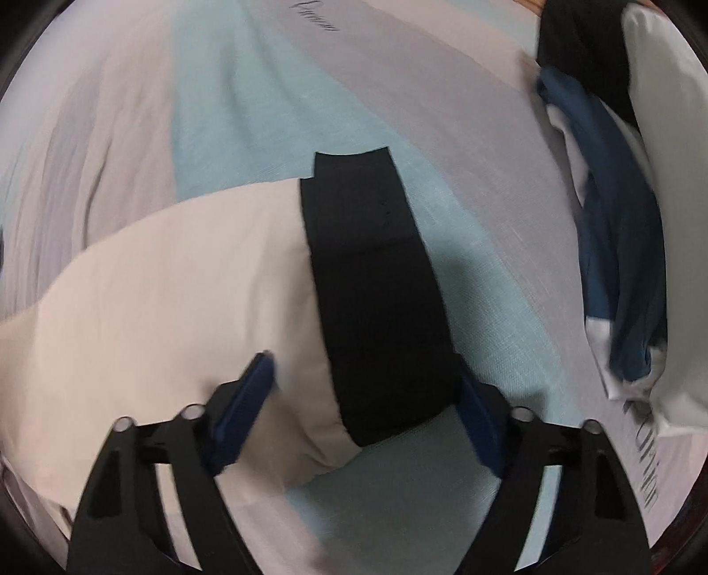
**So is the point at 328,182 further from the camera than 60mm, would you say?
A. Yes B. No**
A. Yes

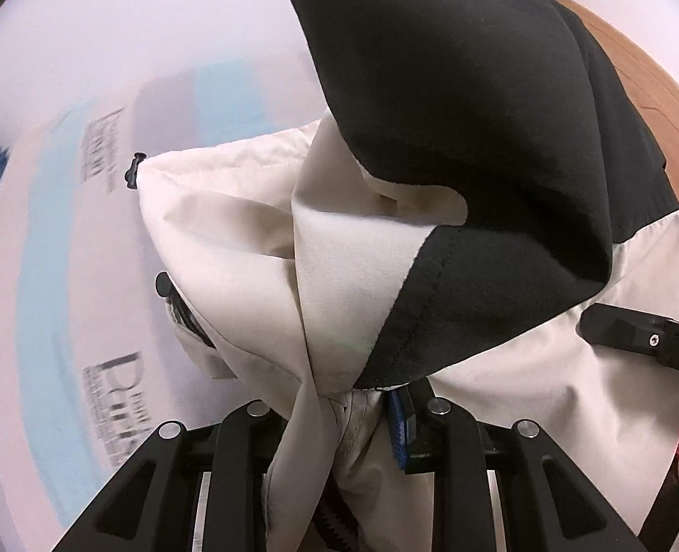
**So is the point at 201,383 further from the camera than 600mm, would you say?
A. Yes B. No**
B. No

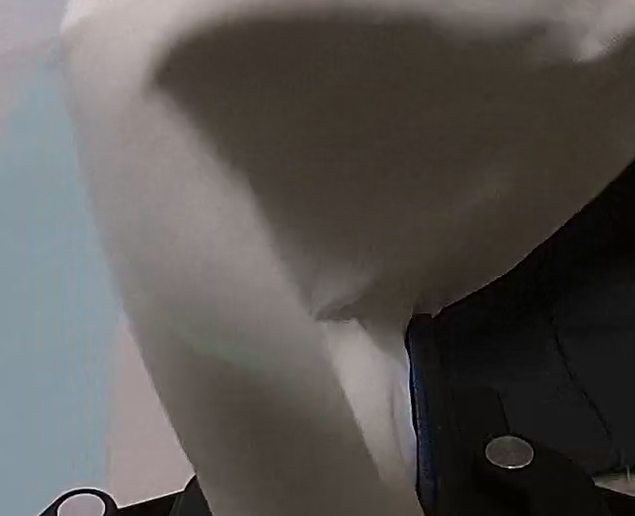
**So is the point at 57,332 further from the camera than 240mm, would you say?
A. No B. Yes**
B. Yes

